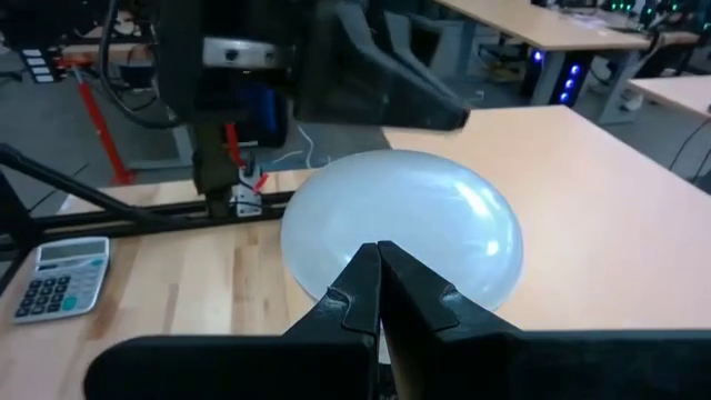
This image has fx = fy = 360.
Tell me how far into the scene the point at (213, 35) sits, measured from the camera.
0.4 feet
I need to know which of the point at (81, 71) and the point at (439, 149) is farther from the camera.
the point at (81, 71)
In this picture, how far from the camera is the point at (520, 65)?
11.9 feet
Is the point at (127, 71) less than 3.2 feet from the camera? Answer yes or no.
no
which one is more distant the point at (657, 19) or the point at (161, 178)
the point at (657, 19)
